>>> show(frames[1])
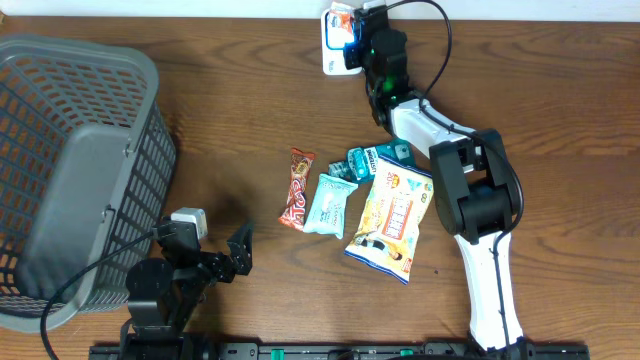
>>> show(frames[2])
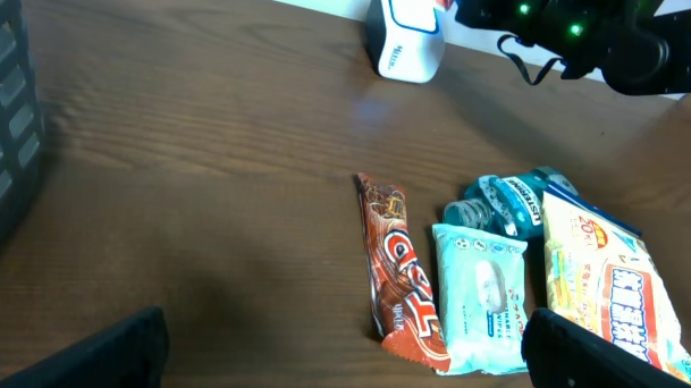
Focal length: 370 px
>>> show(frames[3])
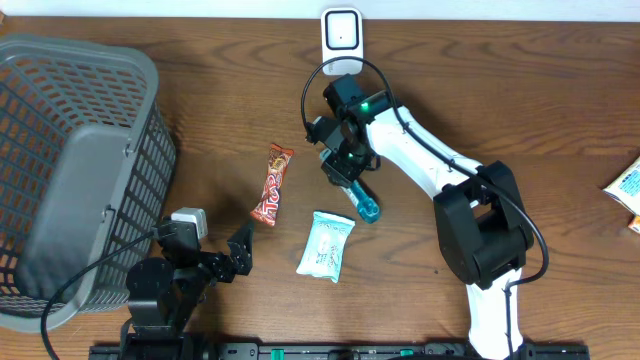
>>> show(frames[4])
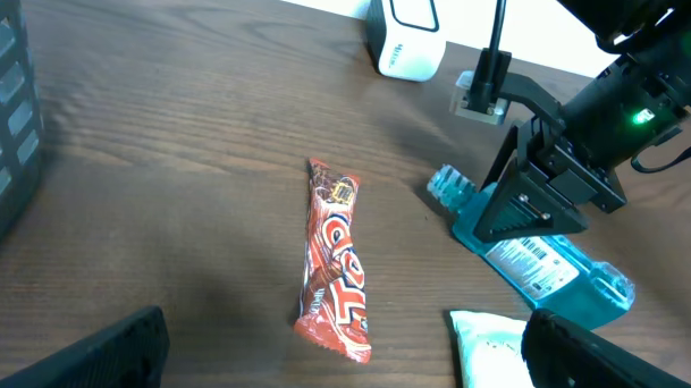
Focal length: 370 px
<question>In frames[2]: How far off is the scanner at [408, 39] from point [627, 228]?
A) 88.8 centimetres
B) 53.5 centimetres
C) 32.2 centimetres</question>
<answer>C</answer>
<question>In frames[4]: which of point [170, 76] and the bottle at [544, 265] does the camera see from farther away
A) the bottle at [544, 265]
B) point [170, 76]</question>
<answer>B</answer>
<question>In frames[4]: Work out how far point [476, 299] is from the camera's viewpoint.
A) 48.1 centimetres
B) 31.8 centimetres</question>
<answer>B</answer>
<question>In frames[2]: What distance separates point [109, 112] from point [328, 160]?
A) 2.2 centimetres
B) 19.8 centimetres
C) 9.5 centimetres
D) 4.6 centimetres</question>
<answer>B</answer>
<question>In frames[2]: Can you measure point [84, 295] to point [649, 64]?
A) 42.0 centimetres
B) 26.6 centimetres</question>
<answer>A</answer>
